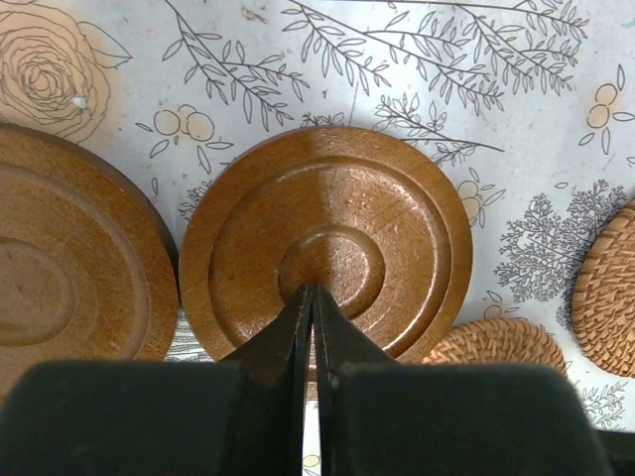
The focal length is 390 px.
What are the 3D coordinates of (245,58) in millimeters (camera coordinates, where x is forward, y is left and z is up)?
(122, 24, 59)

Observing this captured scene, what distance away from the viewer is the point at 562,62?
13.8 cm

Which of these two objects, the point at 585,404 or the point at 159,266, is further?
the point at 585,404

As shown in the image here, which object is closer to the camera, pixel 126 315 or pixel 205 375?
pixel 205 375

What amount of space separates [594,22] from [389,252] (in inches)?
4.29

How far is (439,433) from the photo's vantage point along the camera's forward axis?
30 millimetres

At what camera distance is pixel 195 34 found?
118 mm

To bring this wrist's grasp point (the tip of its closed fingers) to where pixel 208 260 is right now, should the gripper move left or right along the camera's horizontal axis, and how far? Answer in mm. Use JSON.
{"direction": "left", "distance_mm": 35}

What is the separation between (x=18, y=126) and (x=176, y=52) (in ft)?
0.175

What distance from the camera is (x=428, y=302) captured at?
0.503ft

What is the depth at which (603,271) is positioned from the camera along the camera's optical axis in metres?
0.166

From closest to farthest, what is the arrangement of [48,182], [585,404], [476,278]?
1. [48,182]
2. [476,278]
3. [585,404]

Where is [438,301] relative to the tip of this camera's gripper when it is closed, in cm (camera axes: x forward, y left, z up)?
(0.5, -5.1, -0.5)

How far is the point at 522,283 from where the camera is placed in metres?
0.169

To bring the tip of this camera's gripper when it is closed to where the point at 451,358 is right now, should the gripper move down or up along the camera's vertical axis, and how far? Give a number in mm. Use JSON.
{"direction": "down", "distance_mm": 31}

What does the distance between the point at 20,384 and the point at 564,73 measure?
6.85 inches

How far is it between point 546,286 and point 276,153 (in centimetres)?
13.3

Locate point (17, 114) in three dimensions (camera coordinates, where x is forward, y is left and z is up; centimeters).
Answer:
(11.8, 9.3, 4.0)

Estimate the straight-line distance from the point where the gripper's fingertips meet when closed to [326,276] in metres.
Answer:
0.010

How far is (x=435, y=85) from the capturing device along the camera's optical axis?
0.134 m

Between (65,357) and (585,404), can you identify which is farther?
(585,404)

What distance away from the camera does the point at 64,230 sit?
4.80 inches

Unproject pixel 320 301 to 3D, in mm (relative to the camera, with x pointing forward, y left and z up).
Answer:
(121, 0, -18)

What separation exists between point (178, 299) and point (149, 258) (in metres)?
0.022

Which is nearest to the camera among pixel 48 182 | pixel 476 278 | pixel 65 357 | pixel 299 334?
pixel 299 334

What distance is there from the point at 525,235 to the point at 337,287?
0.272 ft

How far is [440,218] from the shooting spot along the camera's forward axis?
0.468ft
